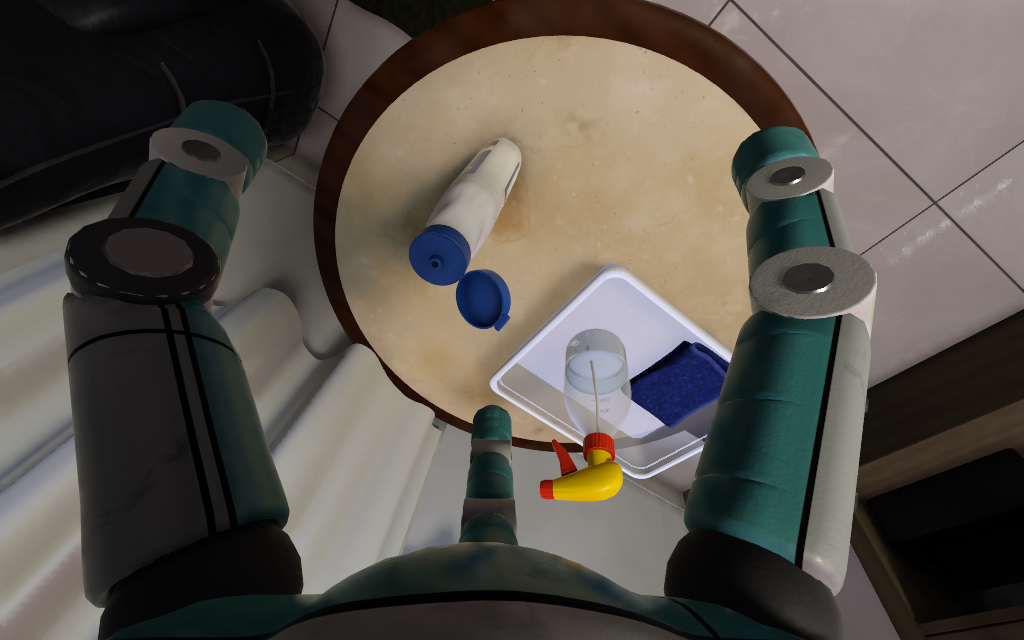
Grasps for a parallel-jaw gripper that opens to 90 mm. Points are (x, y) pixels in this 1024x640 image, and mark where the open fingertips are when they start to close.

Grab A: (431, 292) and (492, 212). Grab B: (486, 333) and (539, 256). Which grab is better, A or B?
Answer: A

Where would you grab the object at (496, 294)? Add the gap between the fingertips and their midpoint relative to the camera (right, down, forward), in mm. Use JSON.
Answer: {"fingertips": [[448, 291], [489, 232]], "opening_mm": 60, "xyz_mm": [-32, -41, 286]}

